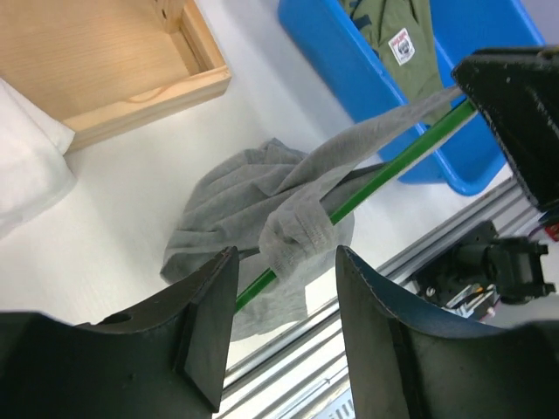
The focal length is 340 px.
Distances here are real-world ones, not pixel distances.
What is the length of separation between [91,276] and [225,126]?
0.241m

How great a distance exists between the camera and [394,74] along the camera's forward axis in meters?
0.527

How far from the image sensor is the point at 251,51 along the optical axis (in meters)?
0.476

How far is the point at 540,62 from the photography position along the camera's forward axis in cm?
14.0

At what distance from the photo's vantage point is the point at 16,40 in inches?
14.53

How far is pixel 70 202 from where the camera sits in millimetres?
376

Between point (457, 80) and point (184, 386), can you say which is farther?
point (457, 80)

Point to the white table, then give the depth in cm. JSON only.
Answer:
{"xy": [122, 201], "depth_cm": 39.5}

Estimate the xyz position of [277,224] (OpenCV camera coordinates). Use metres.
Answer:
(-0.004, 0.009, 0.199)

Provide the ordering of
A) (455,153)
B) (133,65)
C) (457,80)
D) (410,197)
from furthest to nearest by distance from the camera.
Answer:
(410,197), (455,153), (133,65), (457,80)

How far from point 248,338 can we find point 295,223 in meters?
0.289

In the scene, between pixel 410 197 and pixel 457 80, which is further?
pixel 410 197

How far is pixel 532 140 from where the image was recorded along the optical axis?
155 millimetres

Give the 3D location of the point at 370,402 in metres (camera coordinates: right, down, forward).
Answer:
(0.022, 0.049, 0.085)

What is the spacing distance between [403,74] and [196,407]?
560 millimetres

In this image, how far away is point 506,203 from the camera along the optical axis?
627 mm

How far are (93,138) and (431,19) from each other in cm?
57.4

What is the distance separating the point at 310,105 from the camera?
49.9 cm
